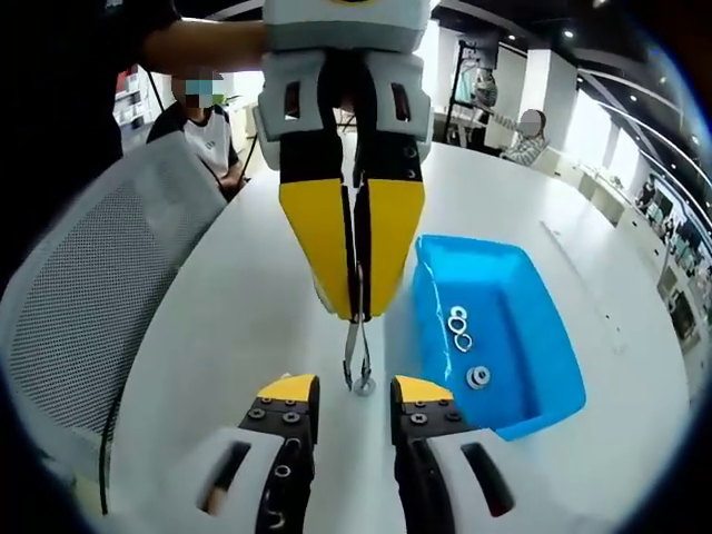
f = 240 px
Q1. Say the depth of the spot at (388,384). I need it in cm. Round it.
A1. I'd say 16 cm.

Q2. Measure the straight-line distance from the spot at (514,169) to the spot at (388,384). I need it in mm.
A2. Just about 786 mm.

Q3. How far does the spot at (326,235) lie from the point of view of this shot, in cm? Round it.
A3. The spot at (326,235) sits about 7 cm away.

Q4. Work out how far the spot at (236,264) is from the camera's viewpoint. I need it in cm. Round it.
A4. Looks like 23 cm.

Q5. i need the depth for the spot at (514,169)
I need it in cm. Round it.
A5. I'd estimate 60 cm.

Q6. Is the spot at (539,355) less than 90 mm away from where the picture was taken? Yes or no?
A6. no

